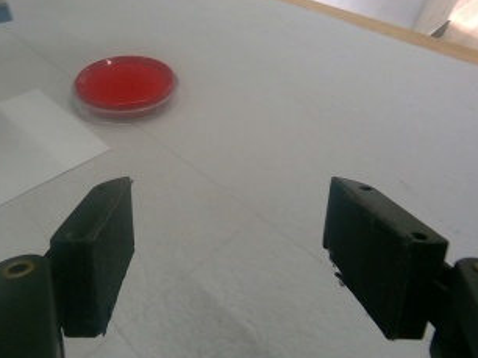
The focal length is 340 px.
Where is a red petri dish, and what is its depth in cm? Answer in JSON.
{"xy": [125, 85], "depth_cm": 25.7}
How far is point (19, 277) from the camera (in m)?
0.062
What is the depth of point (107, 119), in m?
0.242
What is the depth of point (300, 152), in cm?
22.7
